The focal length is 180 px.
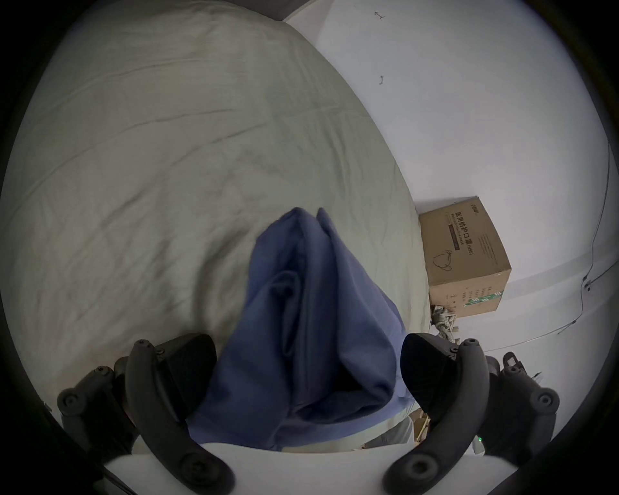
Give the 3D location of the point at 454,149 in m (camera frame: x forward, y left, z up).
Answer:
(0.743, -0.848, 0.579)

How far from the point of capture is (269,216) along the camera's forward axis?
129mm

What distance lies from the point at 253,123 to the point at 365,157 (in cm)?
31.8

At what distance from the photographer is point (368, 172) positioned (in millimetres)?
361

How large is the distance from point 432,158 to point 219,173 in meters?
1.195

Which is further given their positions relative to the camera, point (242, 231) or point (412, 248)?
point (412, 248)

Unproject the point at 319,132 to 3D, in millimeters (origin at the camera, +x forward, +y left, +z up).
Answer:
(229, -14, 166)

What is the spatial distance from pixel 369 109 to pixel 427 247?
87.0 cm

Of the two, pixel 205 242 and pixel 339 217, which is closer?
pixel 205 242

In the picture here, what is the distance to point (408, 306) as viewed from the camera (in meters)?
0.395

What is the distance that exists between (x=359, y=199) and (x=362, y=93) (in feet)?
2.867

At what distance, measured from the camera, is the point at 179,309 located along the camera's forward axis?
0.071 m

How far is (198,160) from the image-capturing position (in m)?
0.092

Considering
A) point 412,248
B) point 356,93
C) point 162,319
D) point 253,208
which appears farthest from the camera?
point 356,93

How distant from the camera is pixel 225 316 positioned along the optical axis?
8.9 centimetres

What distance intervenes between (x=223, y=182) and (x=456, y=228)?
1261 millimetres

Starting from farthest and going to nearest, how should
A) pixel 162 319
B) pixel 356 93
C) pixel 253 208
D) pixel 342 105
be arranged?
1. pixel 356 93
2. pixel 342 105
3. pixel 253 208
4. pixel 162 319

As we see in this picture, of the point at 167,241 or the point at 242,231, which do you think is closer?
the point at 167,241

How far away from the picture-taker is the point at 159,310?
0.063m

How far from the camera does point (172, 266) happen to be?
0.072m

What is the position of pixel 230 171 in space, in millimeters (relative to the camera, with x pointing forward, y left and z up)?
(110, 54, 52)

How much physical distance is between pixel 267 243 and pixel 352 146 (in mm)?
318

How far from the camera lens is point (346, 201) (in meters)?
0.237
